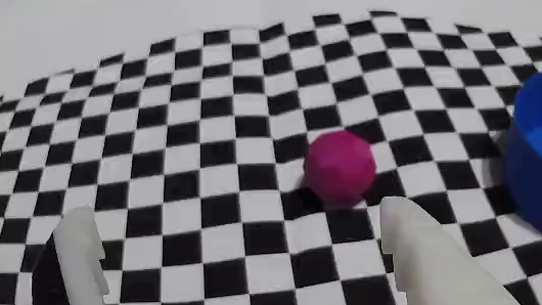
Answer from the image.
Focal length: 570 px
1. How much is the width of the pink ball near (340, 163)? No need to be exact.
3 cm
